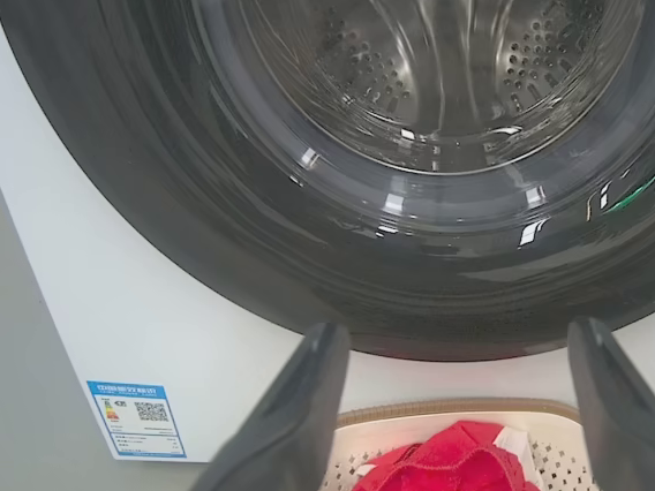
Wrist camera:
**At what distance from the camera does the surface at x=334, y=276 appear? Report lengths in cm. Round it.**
approximately 40 centimeters

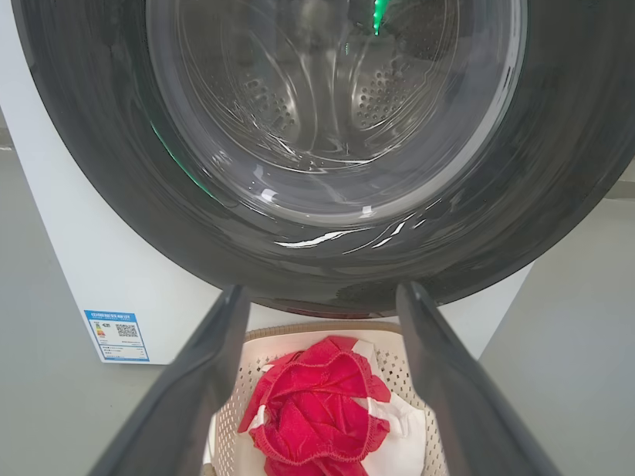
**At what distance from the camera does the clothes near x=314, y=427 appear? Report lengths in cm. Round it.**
approximately 43 centimeters

